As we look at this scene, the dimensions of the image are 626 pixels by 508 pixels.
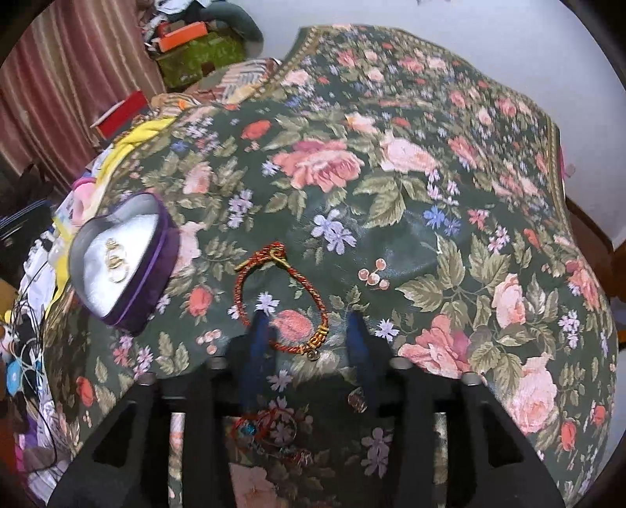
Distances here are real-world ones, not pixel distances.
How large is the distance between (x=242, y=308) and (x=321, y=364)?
0.059 meters

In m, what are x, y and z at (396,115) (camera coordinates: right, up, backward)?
(0.114, 0.178, -0.249)

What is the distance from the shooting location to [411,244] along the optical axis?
135 mm

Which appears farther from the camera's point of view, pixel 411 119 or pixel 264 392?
pixel 411 119

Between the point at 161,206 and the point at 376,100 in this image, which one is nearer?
the point at 161,206

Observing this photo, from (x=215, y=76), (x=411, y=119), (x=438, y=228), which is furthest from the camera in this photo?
(x=215, y=76)

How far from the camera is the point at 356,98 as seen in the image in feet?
1.240

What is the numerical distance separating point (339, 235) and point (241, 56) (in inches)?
69.05

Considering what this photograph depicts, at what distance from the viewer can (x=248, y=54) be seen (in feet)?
3.948

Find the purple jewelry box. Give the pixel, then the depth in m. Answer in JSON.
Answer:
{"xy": [121, 266], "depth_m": 0.133}

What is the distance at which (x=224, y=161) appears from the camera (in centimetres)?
18.9

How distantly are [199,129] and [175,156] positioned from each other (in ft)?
0.151

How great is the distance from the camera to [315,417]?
0.112m

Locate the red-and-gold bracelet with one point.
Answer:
(282, 296)

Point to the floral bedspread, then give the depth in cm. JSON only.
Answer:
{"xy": [391, 176], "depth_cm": 15.6}

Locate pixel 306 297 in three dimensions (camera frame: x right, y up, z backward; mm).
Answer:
(1, -23, -143)

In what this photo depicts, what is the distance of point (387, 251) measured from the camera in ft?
0.444

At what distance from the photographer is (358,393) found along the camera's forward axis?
118mm

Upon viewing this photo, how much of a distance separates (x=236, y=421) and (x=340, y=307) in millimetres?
91

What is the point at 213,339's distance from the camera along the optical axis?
0.133 metres
